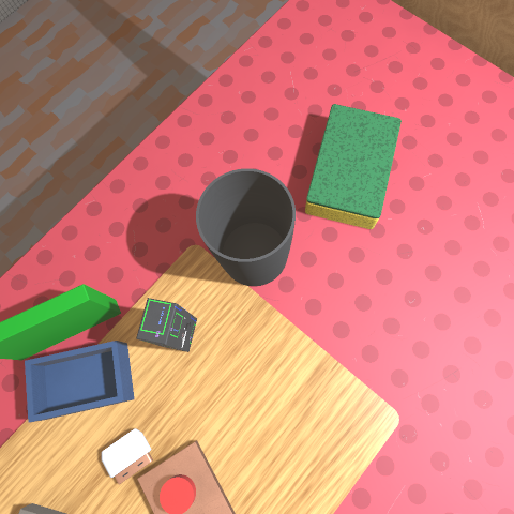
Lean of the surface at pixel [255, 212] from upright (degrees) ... 3
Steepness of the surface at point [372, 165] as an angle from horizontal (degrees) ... 0
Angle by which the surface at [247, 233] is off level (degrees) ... 0
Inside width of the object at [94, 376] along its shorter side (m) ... 0.04
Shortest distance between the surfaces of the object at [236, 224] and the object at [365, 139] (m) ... 0.03
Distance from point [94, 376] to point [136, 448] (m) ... 0.07
